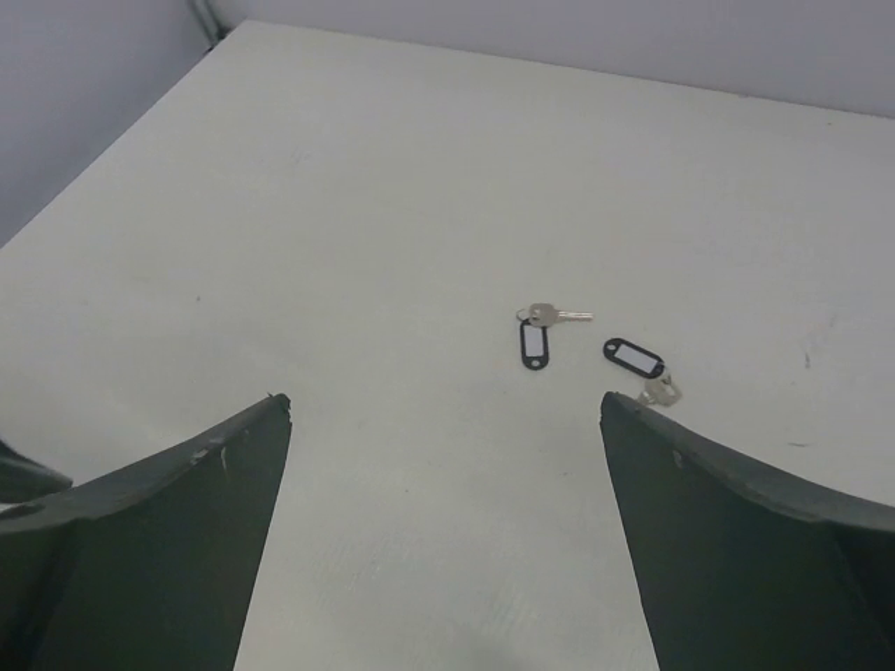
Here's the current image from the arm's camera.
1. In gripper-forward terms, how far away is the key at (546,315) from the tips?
I'd say 8.9 in.
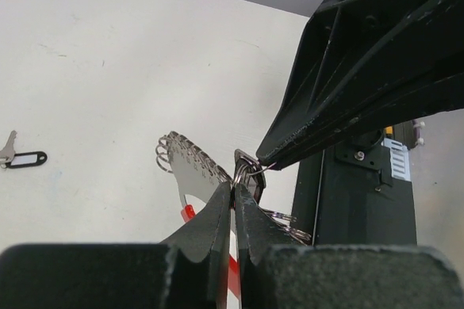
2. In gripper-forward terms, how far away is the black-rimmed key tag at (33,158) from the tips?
I'd say 6.5 in.
